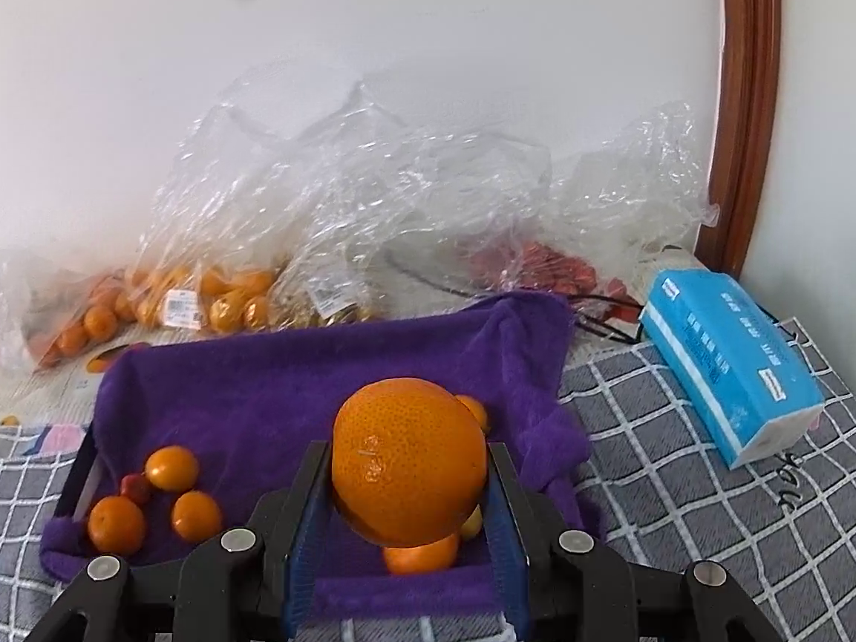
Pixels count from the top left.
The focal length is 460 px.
Pretend the robot grabs the blue tissue pack and brings it to the orange at column 408, row 447. Does the gripper carry it left or right in the frame? Left
versus the orange at column 408, row 447, is the blue tissue pack farther or closer in camera depth? Farther
